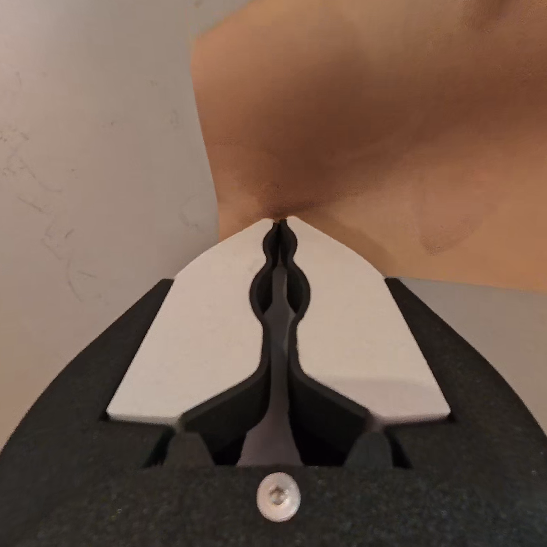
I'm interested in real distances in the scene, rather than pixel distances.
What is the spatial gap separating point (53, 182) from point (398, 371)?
16.3cm

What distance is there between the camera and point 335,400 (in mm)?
67

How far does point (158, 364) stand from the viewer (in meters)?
0.075

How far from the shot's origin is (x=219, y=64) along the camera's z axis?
8.5 cm

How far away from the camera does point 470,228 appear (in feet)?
0.441

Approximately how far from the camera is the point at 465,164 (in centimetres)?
13.0

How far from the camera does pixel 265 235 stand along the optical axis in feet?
0.370

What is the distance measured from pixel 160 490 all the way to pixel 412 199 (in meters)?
0.125

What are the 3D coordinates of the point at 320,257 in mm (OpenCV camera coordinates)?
(14, -5, 103)

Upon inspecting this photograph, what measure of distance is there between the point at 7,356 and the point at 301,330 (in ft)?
0.486

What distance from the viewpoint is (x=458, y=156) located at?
0.127 meters

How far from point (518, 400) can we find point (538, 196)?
100 millimetres

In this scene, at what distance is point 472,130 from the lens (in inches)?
4.47

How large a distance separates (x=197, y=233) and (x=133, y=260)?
0.030 m

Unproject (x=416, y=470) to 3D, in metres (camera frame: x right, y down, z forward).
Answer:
(0.022, 0.030, 0.057)

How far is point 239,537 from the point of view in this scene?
0.048 m

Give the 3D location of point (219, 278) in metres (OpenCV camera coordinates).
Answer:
(-0.014, 0.001, 0.096)
